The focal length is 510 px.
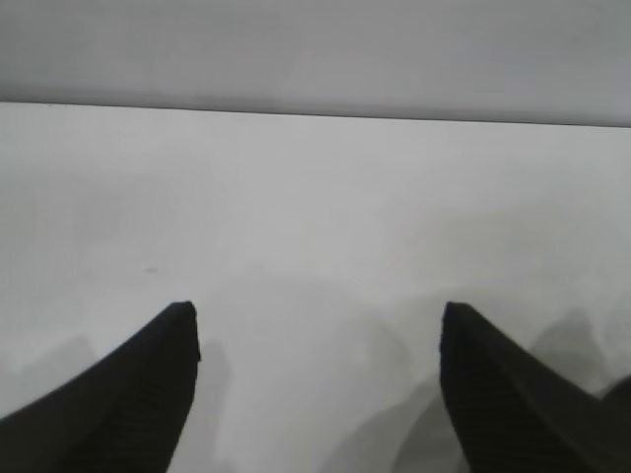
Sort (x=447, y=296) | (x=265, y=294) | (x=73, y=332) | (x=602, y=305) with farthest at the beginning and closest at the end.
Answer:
1. (x=602, y=305)
2. (x=447, y=296)
3. (x=265, y=294)
4. (x=73, y=332)

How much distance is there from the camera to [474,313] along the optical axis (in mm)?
113

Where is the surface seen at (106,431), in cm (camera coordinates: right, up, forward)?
(-3.1, -3.0, 7.4)

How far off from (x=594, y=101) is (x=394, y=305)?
0.371 meters

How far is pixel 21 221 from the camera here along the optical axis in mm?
230

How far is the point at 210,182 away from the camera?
287 millimetres

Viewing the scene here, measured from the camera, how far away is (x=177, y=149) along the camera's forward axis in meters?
0.286

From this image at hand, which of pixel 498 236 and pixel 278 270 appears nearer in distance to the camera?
pixel 278 270

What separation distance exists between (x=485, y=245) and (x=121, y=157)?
26.1 cm

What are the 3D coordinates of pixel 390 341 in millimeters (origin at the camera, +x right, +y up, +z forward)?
(41, -71, 305)

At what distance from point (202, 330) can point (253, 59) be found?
0.596 feet

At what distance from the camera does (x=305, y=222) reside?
30.9cm

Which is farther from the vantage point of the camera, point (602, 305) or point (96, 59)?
point (602, 305)

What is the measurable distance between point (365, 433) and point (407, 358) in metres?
0.054

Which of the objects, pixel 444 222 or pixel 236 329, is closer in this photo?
pixel 236 329

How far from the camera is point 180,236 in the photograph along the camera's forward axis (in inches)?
10.45

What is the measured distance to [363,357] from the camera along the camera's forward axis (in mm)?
291

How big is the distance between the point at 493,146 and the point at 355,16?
7.25 inches

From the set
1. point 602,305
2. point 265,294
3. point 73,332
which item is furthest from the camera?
point 602,305

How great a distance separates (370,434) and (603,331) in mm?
247

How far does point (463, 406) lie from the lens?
4.23 inches

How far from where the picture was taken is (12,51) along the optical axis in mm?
273

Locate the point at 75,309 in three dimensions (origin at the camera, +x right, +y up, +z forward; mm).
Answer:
(-109, -39, 227)
